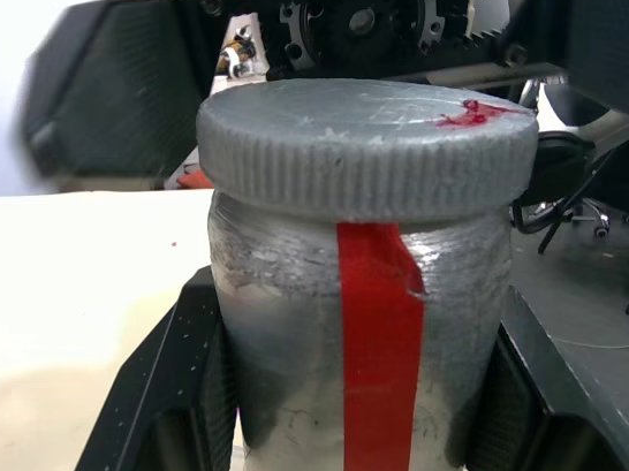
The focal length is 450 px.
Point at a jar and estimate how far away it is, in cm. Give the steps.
Pixel: (360, 392)
Edge pixels: (218, 298), (501, 298)
Size in pixels = 501 - 218 = 283 px
Real size ≈ 4.0 cm
Depth = focal length × real size / size in pixels = 450 × 4.0 / 283 = 6.4 cm
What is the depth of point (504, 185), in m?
0.057
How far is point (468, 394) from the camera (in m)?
0.066
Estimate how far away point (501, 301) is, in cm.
6.4
